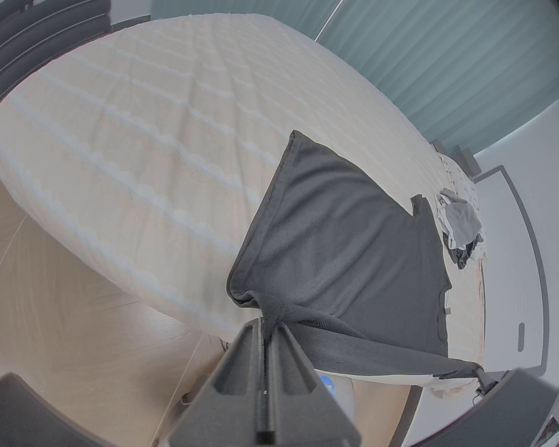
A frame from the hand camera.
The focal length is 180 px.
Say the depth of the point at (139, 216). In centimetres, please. 16
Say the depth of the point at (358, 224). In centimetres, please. 31
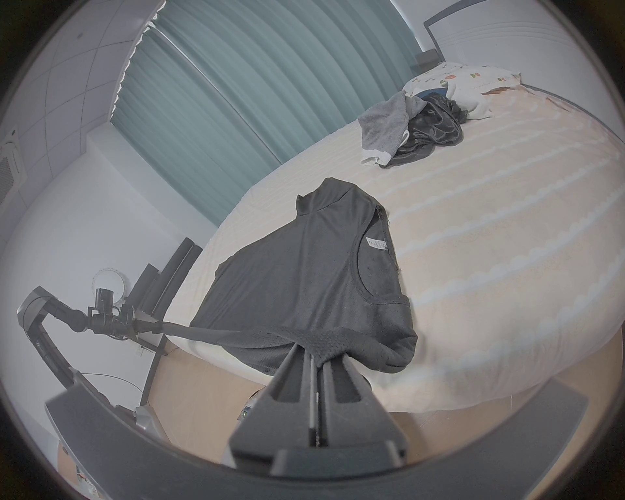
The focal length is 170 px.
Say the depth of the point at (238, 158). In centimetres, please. 164
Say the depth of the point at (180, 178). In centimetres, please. 188
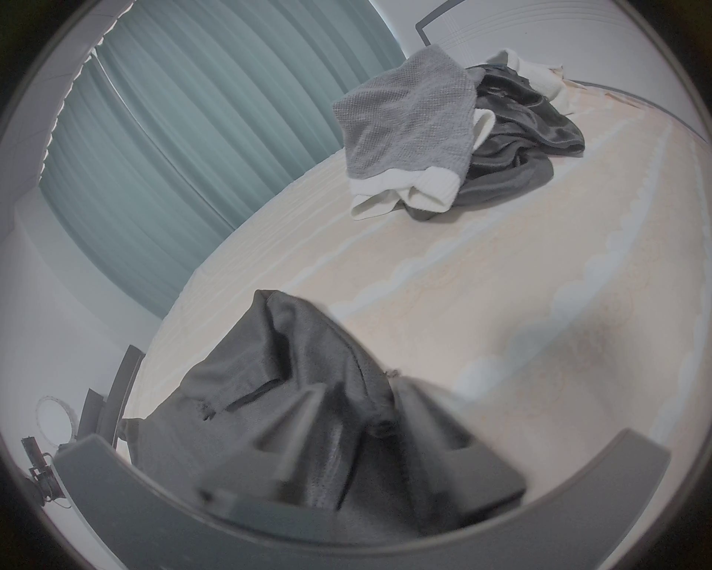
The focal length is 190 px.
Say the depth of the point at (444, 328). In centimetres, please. 9
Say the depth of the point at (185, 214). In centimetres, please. 109
